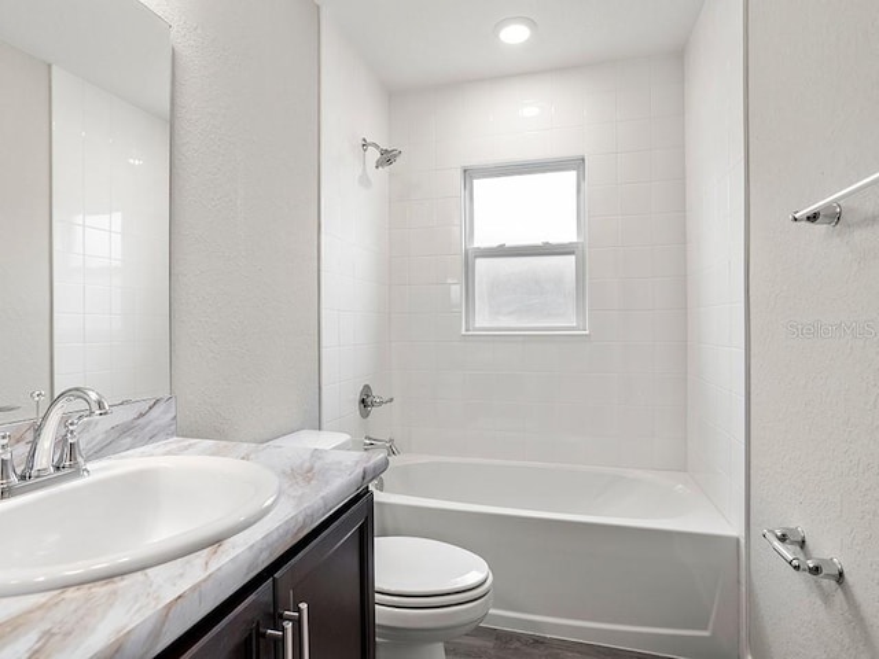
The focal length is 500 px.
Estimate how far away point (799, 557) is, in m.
1.086
